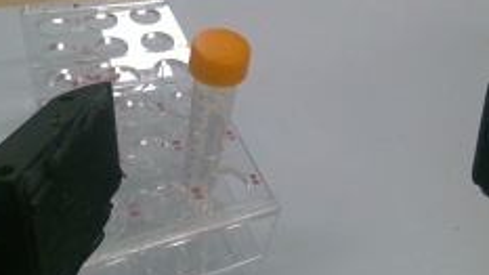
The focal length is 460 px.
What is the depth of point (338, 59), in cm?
37.3
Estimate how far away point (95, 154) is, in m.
0.082
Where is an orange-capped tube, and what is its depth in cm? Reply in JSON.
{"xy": [221, 47], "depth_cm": 15.8}
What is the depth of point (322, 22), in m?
0.412
